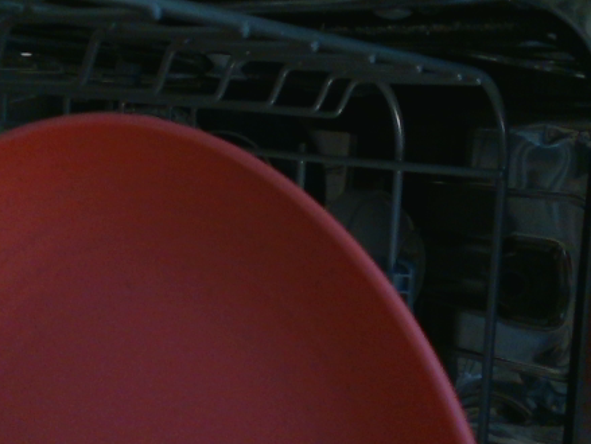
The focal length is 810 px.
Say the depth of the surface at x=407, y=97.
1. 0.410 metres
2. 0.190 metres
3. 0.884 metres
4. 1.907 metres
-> 1. 0.410 metres
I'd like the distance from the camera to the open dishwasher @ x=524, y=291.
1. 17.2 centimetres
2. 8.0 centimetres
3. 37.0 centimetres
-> 3. 37.0 centimetres
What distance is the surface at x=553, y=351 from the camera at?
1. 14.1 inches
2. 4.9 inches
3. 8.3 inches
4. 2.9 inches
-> 1. 14.1 inches
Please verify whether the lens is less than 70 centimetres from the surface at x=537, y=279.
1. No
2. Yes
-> 2. Yes
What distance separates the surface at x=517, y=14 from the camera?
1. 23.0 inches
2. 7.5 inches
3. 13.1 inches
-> 3. 13.1 inches
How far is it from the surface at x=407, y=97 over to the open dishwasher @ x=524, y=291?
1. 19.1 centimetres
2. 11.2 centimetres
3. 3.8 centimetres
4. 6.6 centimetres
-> 2. 11.2 centimetres
